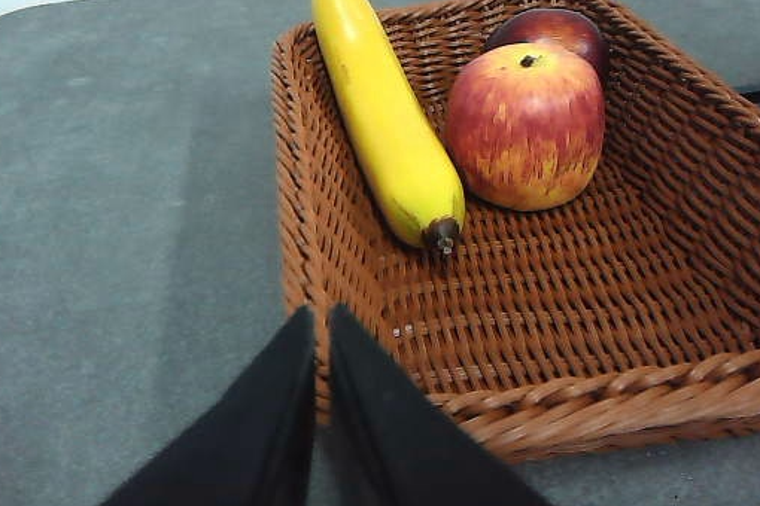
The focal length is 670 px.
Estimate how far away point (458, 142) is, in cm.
30.5
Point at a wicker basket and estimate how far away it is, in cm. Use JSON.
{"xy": [617, 317], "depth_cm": 25.9}
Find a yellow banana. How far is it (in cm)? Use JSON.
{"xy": [412, 177], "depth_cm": 28.0}
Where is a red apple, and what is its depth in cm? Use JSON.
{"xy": [525, 124], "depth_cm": 28.1}
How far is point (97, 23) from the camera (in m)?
0.65
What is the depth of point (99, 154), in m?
0.43
